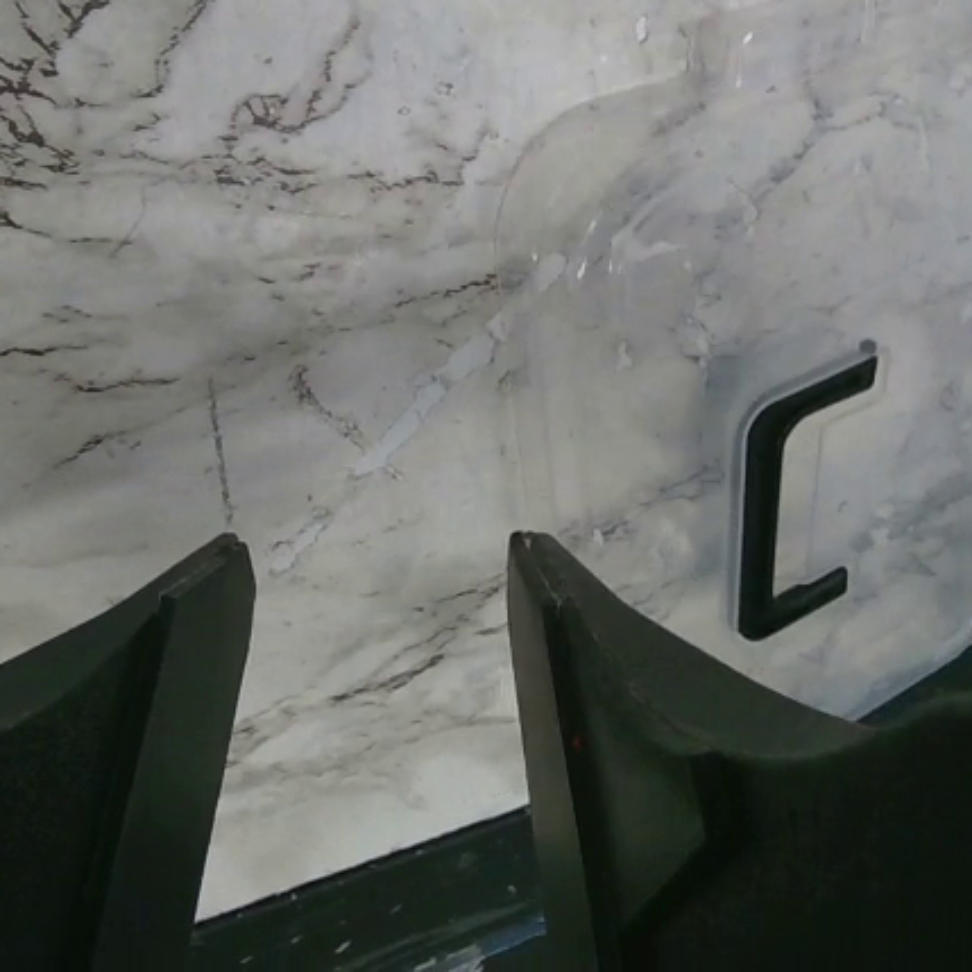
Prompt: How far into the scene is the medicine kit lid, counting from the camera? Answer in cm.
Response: 21.9 centimetres

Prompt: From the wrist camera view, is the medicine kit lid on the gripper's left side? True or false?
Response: False

